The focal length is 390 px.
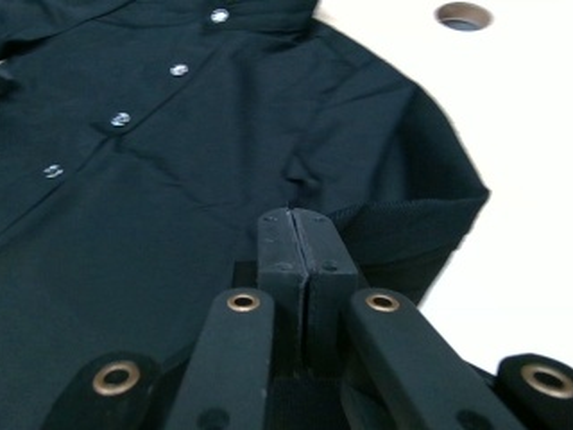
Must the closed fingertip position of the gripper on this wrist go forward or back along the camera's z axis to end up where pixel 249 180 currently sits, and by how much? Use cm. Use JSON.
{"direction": "forward", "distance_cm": 15.0}

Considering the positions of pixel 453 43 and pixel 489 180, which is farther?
pixel 453 43

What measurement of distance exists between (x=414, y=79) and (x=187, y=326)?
256 mm

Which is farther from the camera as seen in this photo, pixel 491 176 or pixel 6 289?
pixel 491 176

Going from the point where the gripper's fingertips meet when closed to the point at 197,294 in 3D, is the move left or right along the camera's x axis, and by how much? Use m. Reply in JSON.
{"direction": "left", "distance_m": 0.051}

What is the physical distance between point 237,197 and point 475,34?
26.4 centimetres

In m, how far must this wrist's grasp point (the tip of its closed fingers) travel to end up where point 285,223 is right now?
0.004

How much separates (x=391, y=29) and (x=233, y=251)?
0.263m

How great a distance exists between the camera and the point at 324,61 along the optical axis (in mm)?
329

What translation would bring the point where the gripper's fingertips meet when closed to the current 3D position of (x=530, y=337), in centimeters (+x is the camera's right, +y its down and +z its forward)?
(12.2, 5.5, 9.2)

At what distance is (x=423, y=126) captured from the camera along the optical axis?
0.274m

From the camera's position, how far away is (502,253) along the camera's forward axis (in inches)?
9.12

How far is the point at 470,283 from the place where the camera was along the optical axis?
22.1 centimetres

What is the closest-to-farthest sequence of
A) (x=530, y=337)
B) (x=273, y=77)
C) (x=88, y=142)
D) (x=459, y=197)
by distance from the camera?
(x=530, y=337) → (x=459, y=197) → (x=88, y=142) → (x=273, y=77)

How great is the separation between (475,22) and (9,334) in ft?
1.445

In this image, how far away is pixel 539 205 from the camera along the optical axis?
0.250m

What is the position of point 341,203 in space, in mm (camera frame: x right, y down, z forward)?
(33, -7, 241)

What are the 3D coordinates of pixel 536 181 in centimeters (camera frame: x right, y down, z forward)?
(15.9, -2.1, 26.0)

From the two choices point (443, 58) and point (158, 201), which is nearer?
point (158, 201)

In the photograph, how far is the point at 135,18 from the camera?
384mm

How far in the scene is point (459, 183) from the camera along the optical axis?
0.813 ft

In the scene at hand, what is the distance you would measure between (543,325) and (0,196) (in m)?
0.345

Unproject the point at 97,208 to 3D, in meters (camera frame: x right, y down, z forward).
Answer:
(-0.126, -0.004, 0.250)

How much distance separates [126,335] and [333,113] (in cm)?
20.6

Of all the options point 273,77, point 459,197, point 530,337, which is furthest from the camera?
point 273,77

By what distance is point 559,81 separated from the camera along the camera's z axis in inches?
12.36

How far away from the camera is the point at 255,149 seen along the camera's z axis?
278 millimetres
